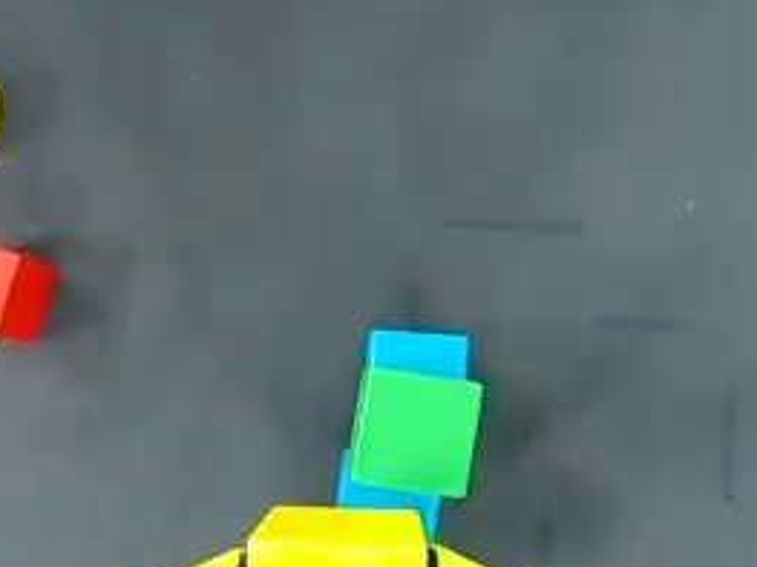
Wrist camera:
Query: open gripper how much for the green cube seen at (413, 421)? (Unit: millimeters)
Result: Around 30 millimeters across.
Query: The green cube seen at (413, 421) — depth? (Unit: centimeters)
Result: Somewhere near 15.0 centimeters.
